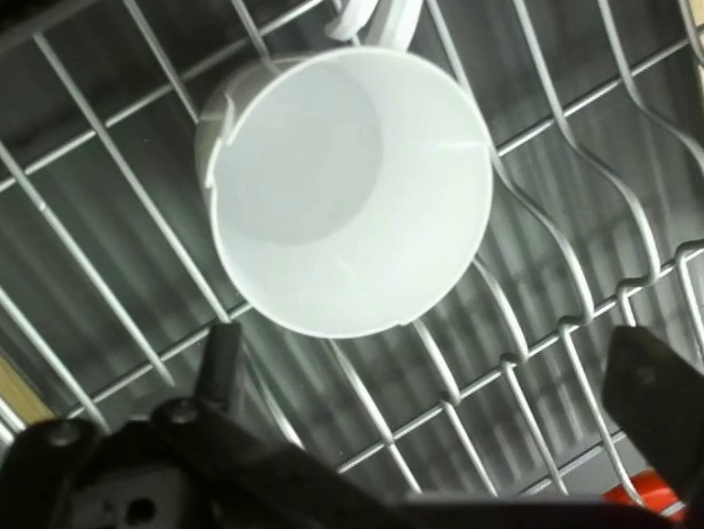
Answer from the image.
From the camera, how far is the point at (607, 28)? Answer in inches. 10.7
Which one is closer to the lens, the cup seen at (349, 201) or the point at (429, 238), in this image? point at (429, 238)
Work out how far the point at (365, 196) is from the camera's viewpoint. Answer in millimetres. 248
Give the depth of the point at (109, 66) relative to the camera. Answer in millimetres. 221
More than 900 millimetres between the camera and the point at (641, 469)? no
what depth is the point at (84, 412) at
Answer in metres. 0.263
